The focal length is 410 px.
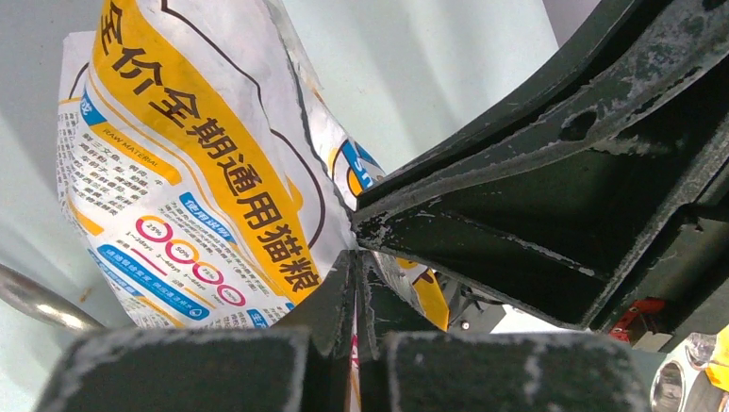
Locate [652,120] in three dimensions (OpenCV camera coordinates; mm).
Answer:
(64, -19, 90)

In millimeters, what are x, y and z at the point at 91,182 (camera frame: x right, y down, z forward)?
(-122, -11, 179)

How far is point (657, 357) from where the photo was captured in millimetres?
681

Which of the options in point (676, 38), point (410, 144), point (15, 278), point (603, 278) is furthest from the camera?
point (410, 144)

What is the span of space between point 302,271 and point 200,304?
94 millimetres

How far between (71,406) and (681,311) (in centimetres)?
13.1

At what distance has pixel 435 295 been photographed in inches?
9.94

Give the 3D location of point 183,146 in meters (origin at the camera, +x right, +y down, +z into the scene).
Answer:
(-0.074, -0.024, 0.164)

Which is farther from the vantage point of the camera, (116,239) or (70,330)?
(70,330)

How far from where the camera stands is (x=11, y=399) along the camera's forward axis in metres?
0.29

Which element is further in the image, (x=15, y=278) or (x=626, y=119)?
(x=15, y=278)

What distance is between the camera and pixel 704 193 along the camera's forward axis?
9.2 cm

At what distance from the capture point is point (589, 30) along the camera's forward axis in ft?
0.36

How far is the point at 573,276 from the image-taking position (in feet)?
0.40

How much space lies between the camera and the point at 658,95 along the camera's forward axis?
0.08 m

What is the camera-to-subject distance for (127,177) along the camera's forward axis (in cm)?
17.8

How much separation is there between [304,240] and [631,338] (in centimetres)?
11.8

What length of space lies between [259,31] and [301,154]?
0.04 m

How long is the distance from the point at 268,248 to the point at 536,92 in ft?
0.41

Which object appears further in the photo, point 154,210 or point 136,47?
point 154,210

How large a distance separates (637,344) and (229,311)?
20.0cm

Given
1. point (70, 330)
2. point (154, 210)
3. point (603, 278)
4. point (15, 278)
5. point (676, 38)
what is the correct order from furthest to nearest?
point (70, 330)
point (15, 278)
point (154, 210)
point (603, 278)
point (676, 38)

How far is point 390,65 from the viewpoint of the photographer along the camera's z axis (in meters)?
0.47
